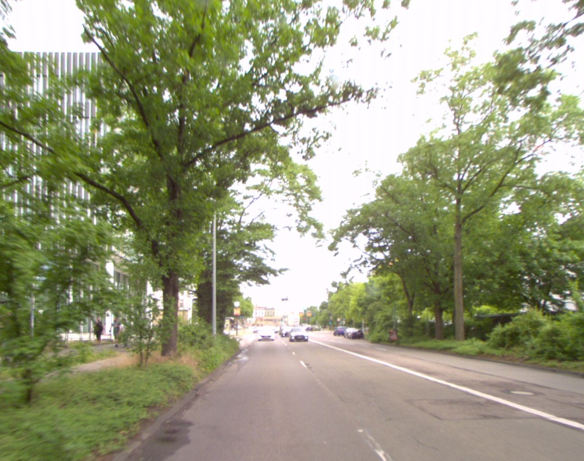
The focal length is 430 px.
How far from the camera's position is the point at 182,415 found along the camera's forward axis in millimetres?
7466

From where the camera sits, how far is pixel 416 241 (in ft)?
95.0

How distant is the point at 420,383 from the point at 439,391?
1.30 meters

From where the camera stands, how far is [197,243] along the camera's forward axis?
512 inches

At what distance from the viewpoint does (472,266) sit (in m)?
30.8

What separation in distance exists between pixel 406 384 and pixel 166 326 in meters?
6.16

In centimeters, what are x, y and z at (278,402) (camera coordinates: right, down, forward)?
(-30, 368, 872)

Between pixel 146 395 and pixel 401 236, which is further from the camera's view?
pixel 401 236

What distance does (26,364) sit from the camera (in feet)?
16.3

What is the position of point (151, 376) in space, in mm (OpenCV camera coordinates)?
(-3249, 3301, 9230)

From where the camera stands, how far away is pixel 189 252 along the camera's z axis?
474 inches

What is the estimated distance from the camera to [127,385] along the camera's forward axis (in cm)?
759

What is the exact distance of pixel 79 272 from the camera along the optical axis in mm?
6239

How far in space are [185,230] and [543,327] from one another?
16.5 m

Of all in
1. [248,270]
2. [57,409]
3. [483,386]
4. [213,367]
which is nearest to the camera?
[57,409]

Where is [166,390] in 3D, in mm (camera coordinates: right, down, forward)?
(-2675, 3321, 8463)

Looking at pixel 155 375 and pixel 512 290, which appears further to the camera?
pixel 512 290

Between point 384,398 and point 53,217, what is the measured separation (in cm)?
691

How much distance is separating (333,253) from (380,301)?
16.7 metres

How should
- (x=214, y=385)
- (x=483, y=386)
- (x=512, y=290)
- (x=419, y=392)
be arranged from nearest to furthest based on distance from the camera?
1. (x=419, y=392)
2. (x=483, y=386)
3. (x=214, y=385)
4. (x=512, y=290)

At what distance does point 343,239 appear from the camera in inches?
1572

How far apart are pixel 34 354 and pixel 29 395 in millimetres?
1131
